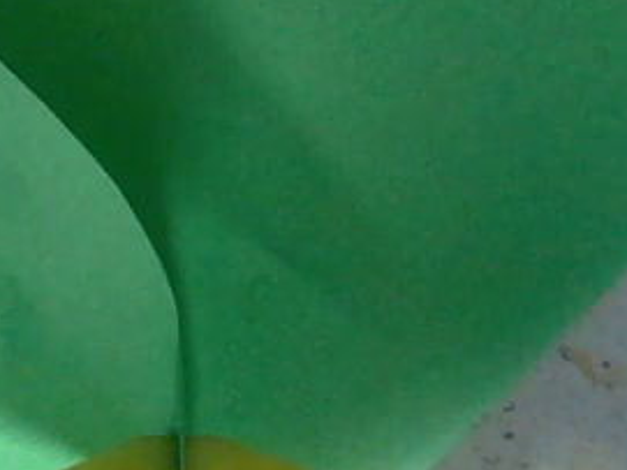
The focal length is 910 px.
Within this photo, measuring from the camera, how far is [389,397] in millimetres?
100

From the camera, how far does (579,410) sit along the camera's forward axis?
3.90 inches

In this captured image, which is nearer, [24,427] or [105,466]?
[105,466]

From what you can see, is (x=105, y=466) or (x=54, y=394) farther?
(x=54, y=394)

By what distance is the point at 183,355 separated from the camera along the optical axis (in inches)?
4.06

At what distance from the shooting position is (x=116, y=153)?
3.88 inches

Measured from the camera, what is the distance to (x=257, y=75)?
0.094 metres

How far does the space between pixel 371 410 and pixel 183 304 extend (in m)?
0.023

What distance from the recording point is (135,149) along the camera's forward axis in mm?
98

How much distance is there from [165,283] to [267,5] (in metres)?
0.033

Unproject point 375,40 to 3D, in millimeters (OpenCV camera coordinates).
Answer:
(6, -20, 91)

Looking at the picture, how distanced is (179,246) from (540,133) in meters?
0.039

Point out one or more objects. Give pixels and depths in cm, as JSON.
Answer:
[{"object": "paper", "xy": [470, 1], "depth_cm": 8.9}]

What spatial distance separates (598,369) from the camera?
0.320 ft

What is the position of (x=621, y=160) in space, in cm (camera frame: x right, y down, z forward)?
(2.9, -0.7, 9.1)

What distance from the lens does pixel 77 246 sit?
0.102 metres
